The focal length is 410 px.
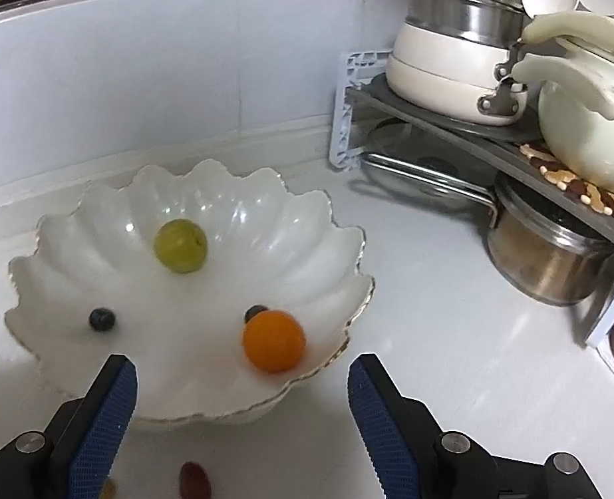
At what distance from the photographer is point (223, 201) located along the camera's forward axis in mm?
396

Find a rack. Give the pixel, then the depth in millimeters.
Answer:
[502,139], 374 millimeters

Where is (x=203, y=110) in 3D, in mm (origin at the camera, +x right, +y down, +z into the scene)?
(-120, -168, 462)

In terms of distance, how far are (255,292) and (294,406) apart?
11.2 cm

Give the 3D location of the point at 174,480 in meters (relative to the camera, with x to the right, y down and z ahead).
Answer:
(-0.080, 0.149, 0.223)

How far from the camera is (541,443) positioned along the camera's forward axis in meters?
0.262

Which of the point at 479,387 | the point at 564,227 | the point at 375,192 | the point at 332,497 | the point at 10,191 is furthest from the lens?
the point at 375,192

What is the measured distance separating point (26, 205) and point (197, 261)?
23.0 cm

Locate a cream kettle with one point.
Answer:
(601, 124)

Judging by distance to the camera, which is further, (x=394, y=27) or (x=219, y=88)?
(x=394, y=27)

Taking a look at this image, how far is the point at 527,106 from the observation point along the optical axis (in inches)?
15.95

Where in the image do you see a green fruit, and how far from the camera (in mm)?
(180,245), 340 mm

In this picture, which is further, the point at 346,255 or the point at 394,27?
the point at 394,27

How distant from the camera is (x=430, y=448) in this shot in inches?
2.89

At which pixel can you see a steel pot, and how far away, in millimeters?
[549, 251], 353 millimeters

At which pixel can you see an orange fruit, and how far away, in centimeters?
(273, 340), 27.3 centimeters

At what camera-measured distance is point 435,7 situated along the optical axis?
0.361 metres

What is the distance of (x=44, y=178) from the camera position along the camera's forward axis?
0.392m

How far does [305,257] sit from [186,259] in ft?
0.344

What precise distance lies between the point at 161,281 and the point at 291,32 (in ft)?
1.118

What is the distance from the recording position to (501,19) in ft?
1.119

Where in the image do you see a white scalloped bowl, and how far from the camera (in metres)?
[303, 218], 0.378 metres

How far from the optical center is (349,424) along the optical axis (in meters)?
0.272
